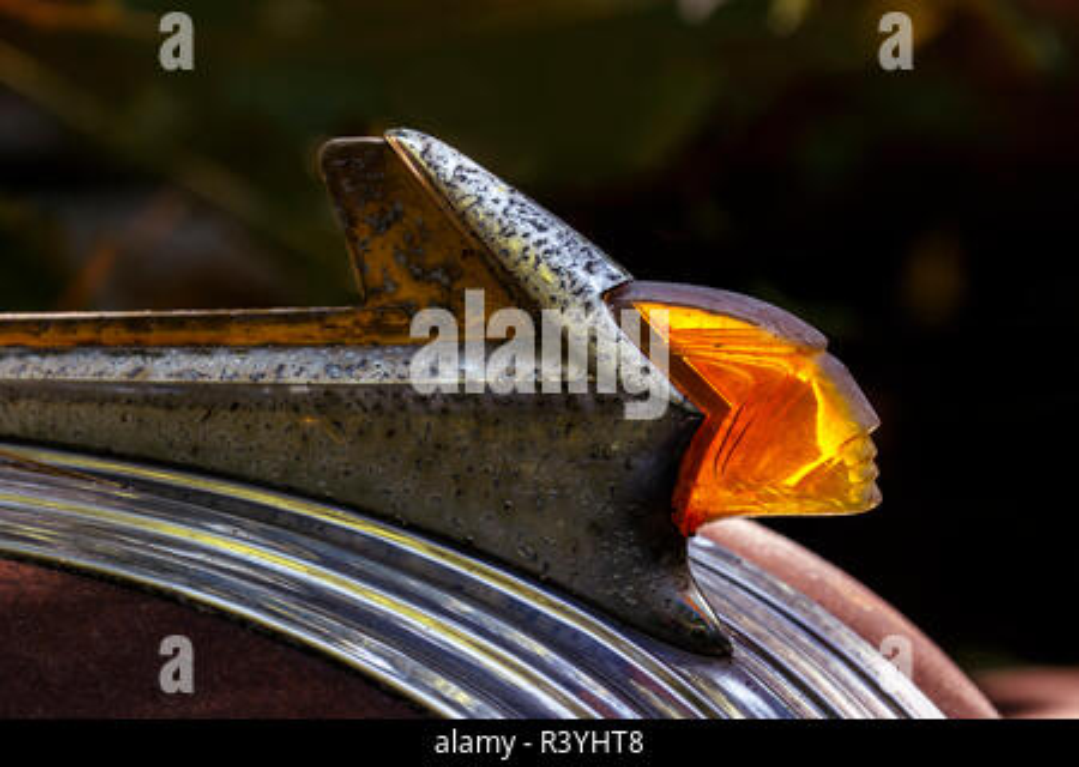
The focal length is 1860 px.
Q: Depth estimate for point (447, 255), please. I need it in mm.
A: I'd estimate 436mm.
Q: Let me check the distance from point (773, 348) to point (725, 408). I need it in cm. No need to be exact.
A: I'd say 2cm.
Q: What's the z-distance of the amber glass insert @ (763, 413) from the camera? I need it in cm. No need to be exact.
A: 43cm.
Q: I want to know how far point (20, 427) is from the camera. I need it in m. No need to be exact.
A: Maybe 0.46m.
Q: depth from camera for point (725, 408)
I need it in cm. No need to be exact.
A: Around 43cm.
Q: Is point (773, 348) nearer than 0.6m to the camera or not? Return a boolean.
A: true
